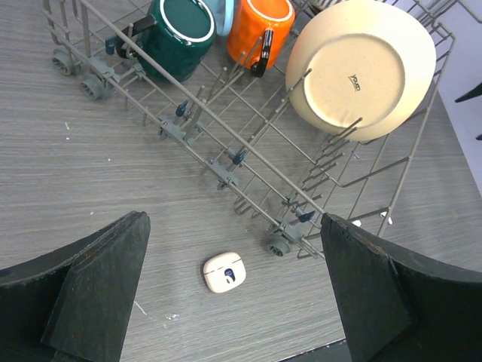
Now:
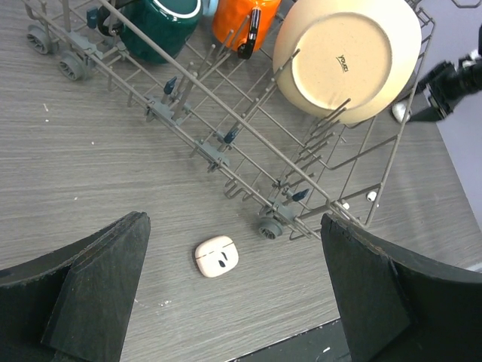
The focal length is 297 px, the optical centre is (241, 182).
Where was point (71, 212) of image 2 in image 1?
[87, 226]
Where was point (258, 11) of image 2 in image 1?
[271, 32]
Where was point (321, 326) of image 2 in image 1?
[328, 345]
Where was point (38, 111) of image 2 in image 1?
[59, 129]
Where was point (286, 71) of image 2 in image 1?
[298, 90]
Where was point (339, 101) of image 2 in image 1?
[351, 119]
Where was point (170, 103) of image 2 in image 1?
[183, 122]
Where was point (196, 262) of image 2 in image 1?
[204, 277]
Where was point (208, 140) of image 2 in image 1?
[219, 159]
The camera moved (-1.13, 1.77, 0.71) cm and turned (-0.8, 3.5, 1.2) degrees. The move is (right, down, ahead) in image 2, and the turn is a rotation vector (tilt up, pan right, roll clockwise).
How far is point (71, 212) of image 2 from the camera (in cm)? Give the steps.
In image 1: (87, 226)
Lens distortion: small
With the camera's turn undone = (87, 226) rotated by (0.8, -3.5, -1.2) degrees = (65, 227)
Parallax in y = 227 - 212 = 15 px
Pixels from centre = 227 - 182 = 45 px
Depth = (focal length × move down - pixels from centre × move ahead) / parallax = (297 × 1.77 - 45 × 0.71) / 15 = (525.69 - 31.95) / 15 = 493.74 / 15 = 32.9 cm
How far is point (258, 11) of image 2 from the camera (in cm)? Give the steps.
In image 1: (271, 32)
Lens distortion: small
With the camera's turn undone = (271, 32) rotated by (0.8, -3.5, -1.2) degrees = (250, 27)
Parallax in y = 27 - 11 = 16 px
Pixels from centre = 27 - 182 = -155 px
Depth = (focal length × move down - pixels from centre × move ahead) / parallax = (297 × 1.77 - (-155) × 0.71) / 16 = (525.69 - (-110.05)) / 16 = 635.74 / 16 = 39.7 cm
